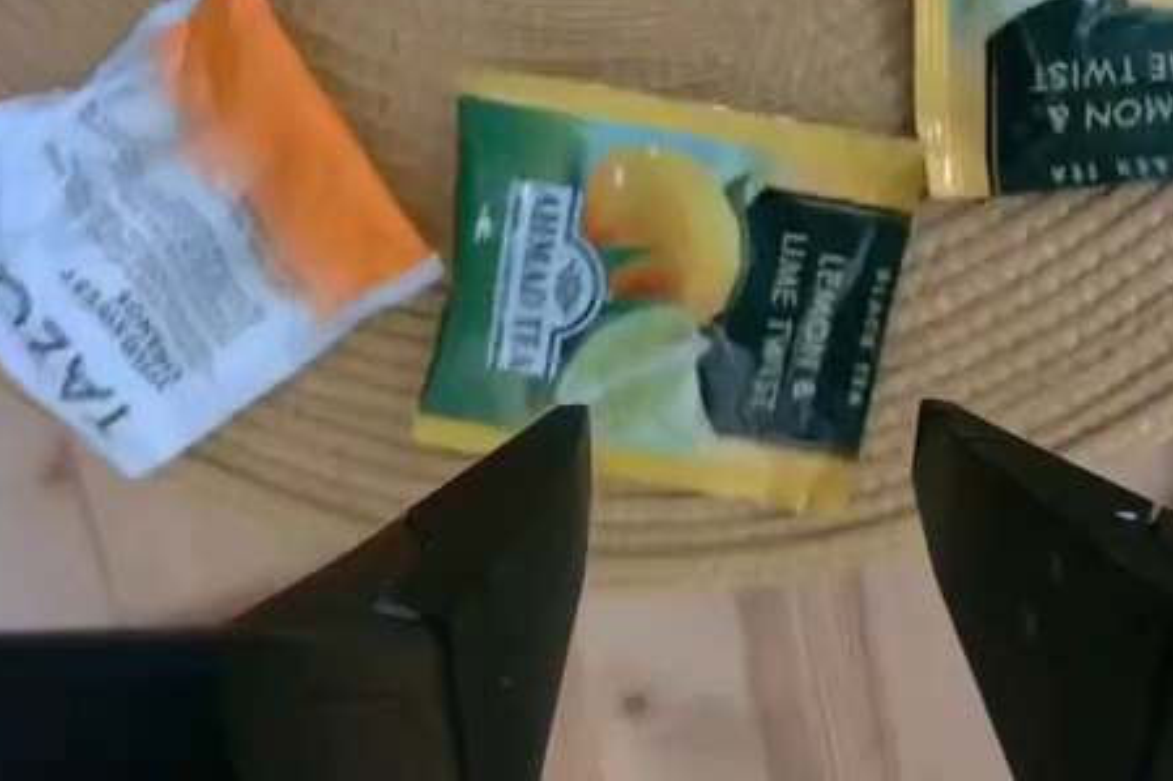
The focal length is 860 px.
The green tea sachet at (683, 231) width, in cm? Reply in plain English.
Probably around 7.3 centimetres.

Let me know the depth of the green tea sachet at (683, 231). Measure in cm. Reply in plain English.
Somewhere near 14.1 centimetres.

